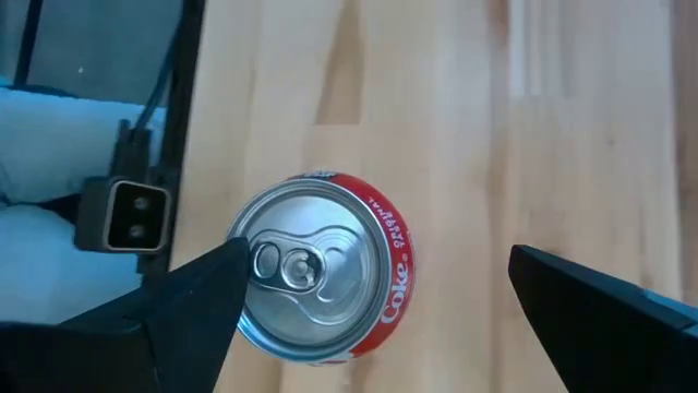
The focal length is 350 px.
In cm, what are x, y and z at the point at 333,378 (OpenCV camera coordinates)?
(-1.3, 10.7, 20.8)

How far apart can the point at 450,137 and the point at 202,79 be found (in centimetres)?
17.3

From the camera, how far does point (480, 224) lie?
201 millimetres

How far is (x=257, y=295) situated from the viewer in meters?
0.108

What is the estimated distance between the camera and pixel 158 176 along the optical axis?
241 millimetres

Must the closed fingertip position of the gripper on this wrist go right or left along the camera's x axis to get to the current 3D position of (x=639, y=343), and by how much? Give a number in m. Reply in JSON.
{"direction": "right", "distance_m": 0.043}

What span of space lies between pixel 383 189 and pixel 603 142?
0.124m

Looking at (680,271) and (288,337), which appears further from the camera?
(680,271)

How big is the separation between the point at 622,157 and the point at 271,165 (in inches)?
8.01

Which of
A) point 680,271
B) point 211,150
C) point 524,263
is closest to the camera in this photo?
point 524,263

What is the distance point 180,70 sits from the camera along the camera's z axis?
0.809ft

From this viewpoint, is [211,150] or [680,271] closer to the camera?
[680,271]

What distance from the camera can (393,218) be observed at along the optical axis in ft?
0.364

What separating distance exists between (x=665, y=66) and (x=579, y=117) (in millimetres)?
51

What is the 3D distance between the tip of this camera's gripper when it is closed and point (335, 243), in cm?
1.7

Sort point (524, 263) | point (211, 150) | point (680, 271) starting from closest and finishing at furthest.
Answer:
1. point (524, 263)
2. point (680, 271)
3. point (211, 150)

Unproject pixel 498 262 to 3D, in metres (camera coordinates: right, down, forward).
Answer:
(0.081, 0.037, 0.197)

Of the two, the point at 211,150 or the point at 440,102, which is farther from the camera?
the point at 211,150

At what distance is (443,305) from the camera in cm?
20.1

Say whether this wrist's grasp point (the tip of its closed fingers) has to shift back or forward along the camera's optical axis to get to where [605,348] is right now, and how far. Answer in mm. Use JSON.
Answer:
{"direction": "back", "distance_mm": 36}

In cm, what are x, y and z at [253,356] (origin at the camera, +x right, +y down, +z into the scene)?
(-6.3, 9.9, 21.9)

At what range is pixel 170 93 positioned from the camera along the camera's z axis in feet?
0.806

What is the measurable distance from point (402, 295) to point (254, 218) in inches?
2.06

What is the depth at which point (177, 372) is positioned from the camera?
0.068 metres

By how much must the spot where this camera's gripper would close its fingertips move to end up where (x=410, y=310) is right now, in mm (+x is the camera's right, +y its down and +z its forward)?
(22, 47, 95)

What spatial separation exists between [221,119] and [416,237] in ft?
0.493

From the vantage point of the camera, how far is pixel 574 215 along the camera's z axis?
0.632 feet
